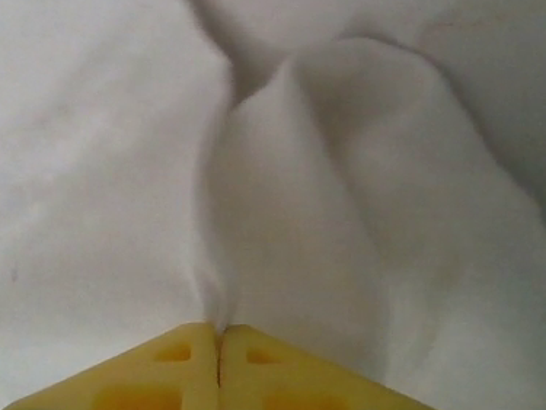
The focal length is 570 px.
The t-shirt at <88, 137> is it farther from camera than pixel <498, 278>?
yes
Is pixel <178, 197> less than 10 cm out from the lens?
no
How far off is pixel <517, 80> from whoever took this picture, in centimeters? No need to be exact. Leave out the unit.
11
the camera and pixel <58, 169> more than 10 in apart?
no
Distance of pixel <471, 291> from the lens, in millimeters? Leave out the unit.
131
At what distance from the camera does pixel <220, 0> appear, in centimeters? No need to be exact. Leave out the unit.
13
